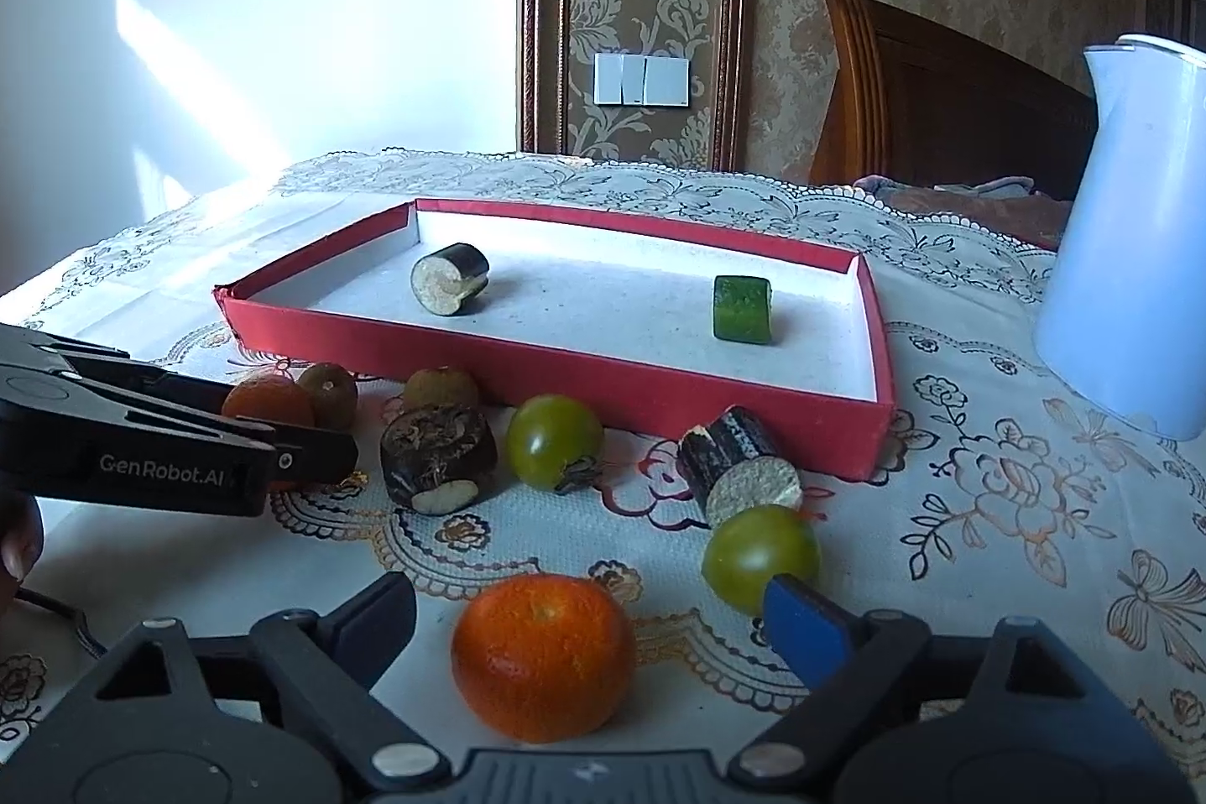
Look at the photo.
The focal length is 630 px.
The wooden bed headboard at (926,103) is the target. Which way does the green tomato at (554,440) have to move in the image to reach it, right or left? right
In relation to the green fruit at (764,542), is the green tomato at (554,440) right or left in the image? left
Would you say the green fruit at (764,542) is closer to the viewer than the wooden bed headboard at (926,103), or farther from the viewer? closer
i need to know: does the green tomato at (554,440) go farther from the camera or closer to the camera when it's moved to the red tray at (596,304)? farther
For the red tray at (596,304), the stationary target, which direction must the wooden bed headboard at (926,103) be moved horizontally in the image? left
